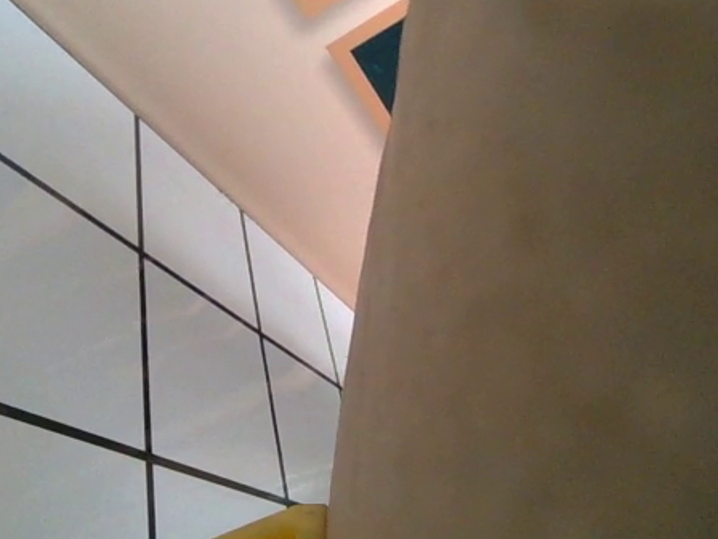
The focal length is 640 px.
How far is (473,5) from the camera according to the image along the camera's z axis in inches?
2.34

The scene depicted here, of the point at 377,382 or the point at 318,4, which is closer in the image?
the point at 377,382

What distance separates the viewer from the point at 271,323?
387 millimetres

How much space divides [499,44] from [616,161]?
1.6 centimetres

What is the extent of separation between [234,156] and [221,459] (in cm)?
22.1

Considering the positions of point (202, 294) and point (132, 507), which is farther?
point (202, 294)

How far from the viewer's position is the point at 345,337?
50.5 cm

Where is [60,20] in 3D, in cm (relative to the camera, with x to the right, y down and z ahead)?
(-15.3, -12.7, 31.9)

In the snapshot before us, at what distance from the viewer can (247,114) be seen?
0.406 meters

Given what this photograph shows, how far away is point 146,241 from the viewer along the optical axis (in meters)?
0.298

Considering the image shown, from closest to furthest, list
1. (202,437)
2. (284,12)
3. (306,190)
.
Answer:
(202,437), (284,12), (306,190)

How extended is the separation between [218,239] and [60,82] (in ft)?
0.399

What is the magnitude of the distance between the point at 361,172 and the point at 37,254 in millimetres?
282

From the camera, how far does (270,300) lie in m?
0.400

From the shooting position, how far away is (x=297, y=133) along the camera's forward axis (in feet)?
1.407

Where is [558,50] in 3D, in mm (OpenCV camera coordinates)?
(16, -17, 52)

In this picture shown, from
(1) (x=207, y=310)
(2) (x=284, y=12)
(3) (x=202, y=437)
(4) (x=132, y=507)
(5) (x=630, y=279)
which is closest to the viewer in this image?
(5) (x=630, y=279)

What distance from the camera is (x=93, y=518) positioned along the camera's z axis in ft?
0.635

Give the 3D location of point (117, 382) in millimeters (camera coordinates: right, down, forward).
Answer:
(-92, 43, 234)

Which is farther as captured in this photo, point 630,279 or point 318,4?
point 318,4

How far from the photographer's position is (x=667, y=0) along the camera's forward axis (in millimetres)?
47

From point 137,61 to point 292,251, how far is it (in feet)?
0.597

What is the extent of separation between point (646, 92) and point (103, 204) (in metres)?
0.268
